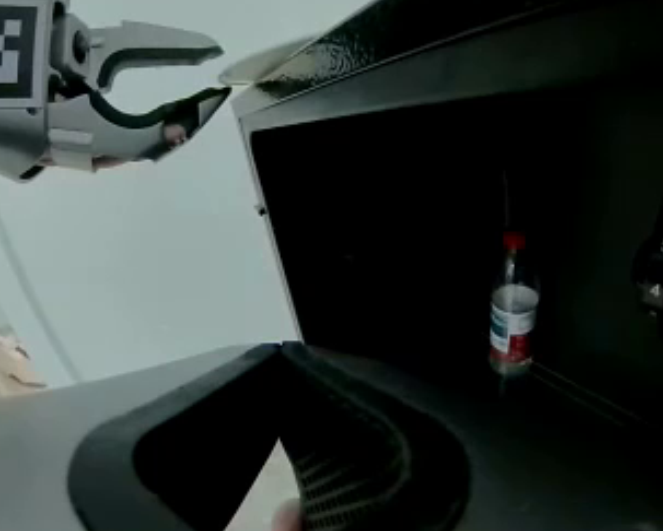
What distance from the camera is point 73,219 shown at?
0.675 metres

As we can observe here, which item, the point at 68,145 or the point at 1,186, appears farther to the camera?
the point at 1,186

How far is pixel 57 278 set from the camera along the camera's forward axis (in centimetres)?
71.2

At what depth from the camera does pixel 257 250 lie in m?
0.886

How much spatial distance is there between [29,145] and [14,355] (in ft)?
3.907

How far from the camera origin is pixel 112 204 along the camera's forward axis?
0.699m

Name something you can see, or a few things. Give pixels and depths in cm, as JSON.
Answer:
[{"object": "small bottle", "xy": [515, 307], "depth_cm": 41.4}]

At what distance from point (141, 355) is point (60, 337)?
0.786 ft

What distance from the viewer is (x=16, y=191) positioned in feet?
1.947

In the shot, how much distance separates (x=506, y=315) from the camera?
1.386ft

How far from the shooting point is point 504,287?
1.378 feet

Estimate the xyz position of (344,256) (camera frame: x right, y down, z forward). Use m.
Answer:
(0.013, -0.008, 0.336)

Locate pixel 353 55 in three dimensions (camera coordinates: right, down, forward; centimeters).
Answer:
(0.9, -6.8, 9.4)

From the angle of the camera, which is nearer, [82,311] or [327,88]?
[327,88]

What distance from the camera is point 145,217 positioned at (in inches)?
29.22

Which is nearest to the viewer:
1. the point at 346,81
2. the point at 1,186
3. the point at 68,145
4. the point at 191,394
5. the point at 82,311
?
the point at 191,394

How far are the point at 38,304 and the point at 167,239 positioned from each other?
1.399 feet

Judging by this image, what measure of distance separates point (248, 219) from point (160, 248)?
0.242 meters
